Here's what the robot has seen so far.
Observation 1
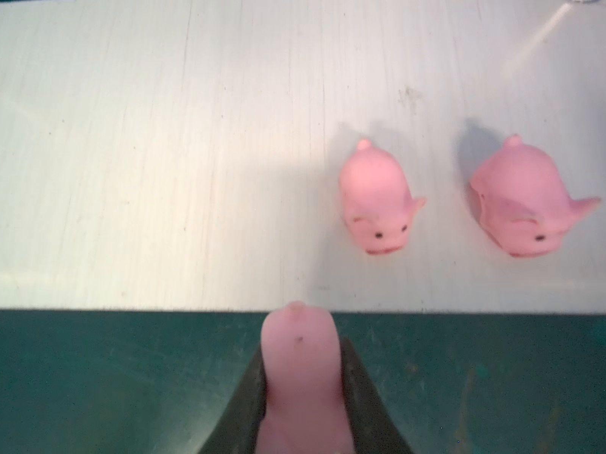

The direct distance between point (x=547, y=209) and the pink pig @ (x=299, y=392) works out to 5 inches.
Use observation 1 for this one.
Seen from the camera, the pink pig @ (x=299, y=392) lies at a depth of 3 inches.
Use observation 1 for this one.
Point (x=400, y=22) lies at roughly 6 inches from the camera.
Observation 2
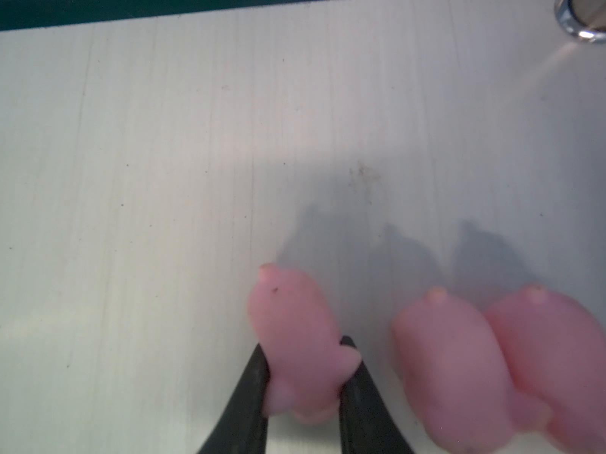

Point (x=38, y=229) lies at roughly 4 inches from the camera.
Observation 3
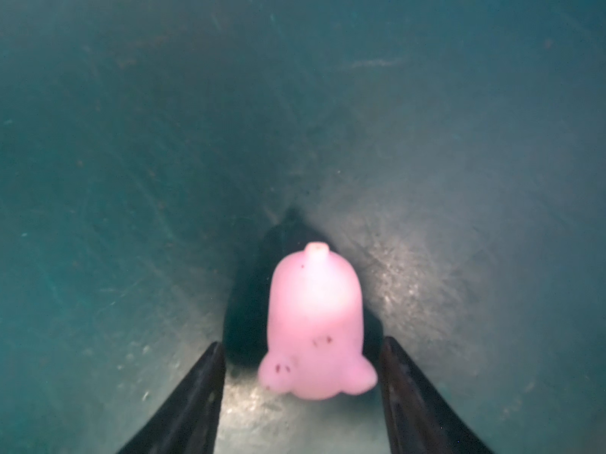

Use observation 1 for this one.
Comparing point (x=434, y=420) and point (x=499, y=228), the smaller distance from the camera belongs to point (x=499, y=228).
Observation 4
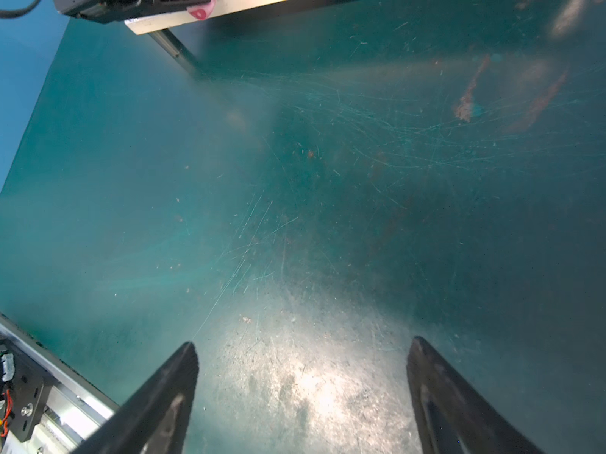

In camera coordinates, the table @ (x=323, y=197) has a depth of 9 inches.
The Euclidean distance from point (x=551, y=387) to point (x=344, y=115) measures 9 inches.
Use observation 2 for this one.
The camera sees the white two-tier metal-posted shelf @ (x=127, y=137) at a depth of 5 inches.
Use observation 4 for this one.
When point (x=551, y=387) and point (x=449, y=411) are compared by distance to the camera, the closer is point (x=449, y=411).
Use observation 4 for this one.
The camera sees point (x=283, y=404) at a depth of 9 inches.
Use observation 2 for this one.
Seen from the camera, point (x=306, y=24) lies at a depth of 5 inches.
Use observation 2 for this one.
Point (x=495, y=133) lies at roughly 4 inches from the camera.
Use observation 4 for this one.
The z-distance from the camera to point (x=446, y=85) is 9 inches.
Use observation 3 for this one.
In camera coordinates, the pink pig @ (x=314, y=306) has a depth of 3 inches.
